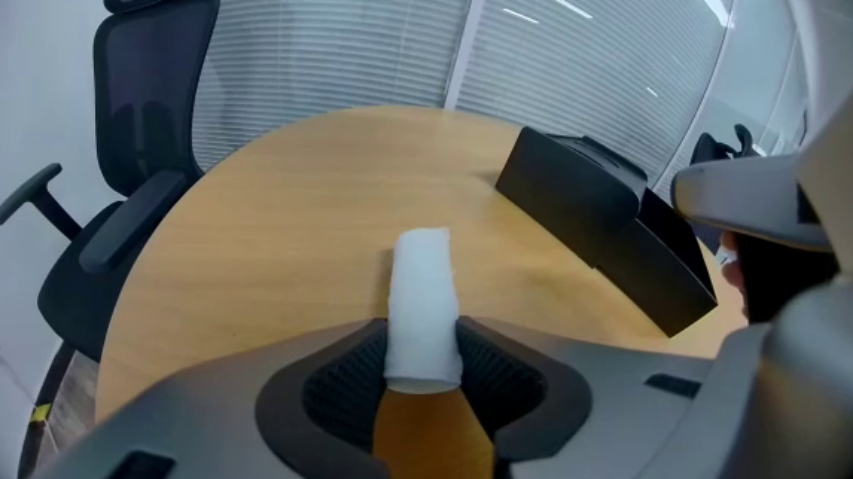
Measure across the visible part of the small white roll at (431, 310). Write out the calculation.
Real size: about 3.2 cm
Opposite edges: (387, 310), (457, 310)
Apparent size = 457 - 387 = 70 px
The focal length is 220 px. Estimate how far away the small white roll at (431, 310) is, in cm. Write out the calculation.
Depth = focal length * real size / apparent size = 220 * 3.2 / 70 = 10.1 cm
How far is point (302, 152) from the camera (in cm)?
23.5
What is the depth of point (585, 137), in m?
0.332
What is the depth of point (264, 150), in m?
0.221
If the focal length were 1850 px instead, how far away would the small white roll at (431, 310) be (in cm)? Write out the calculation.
Depth = focal length * real size / apparent size = 1850 * 3.2 / 70 = 84.6 cm
